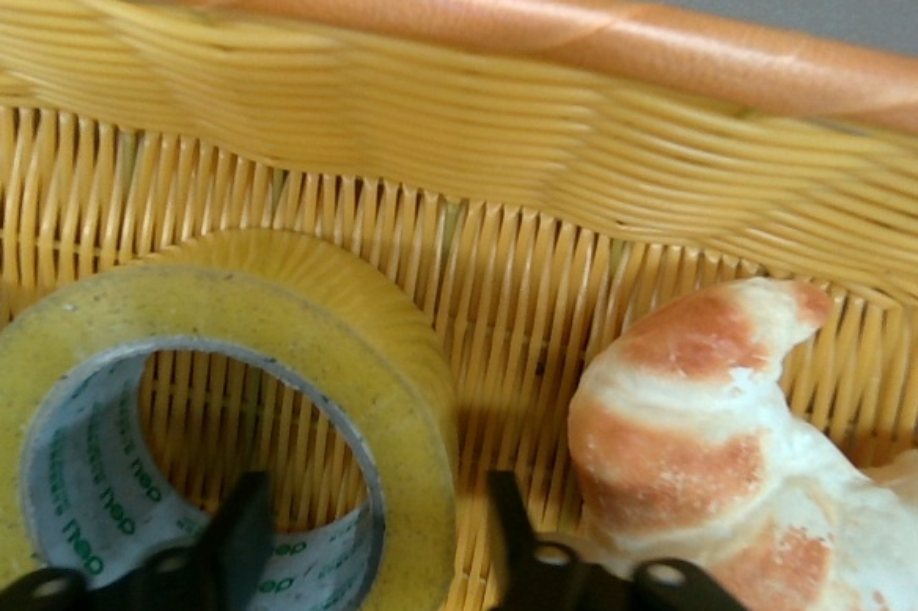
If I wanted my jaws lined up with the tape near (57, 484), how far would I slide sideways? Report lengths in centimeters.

7.3 to the left

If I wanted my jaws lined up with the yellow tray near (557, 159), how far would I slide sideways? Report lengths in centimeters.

3.9 to the right

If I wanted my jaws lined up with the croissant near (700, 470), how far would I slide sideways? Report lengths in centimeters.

6.8 to the right

